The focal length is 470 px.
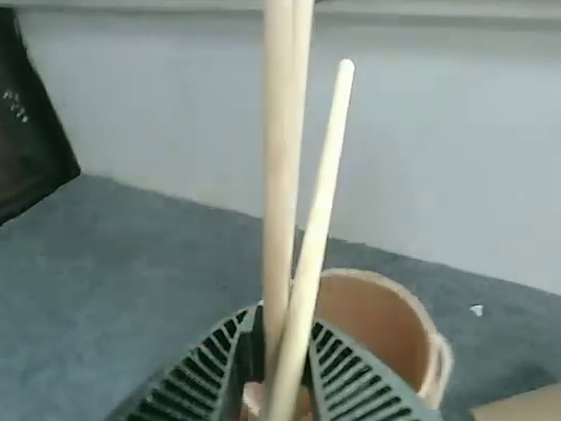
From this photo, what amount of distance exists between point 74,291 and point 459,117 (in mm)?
404

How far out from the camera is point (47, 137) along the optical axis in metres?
0.658

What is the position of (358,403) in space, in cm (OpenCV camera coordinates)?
(1.5, 3.6, 8.7)

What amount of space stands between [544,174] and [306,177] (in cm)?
22.2

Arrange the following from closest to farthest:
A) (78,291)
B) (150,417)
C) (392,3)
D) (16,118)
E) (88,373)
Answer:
1. (150,417)
2. (392,3)
3. (88,373)
4. (78,291)
5. (16,118)

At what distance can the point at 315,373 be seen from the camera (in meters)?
0.099

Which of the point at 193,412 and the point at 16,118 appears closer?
the point at 193,412

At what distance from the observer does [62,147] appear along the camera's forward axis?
2.229ft

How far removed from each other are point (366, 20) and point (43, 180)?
0.503m

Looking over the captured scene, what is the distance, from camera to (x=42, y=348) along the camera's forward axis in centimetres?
43.6

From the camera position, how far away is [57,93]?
2.107 feet

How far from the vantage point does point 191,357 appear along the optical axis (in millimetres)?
100

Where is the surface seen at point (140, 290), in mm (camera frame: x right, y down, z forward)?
(-140, 80, 481)

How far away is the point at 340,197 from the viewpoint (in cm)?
48.0

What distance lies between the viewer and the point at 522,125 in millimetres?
343

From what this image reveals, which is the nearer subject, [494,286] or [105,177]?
[494,286]

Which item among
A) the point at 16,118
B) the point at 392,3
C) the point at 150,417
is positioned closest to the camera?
the point at 150,417

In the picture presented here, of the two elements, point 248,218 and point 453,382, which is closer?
point 453,382

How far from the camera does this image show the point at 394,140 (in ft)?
1.340

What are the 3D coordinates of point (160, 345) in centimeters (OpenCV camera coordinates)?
(-10.5, 11.8, 41.8)

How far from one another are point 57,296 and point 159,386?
45.3cm

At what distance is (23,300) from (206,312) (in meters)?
0.196

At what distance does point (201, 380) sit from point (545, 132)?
0.333 meters
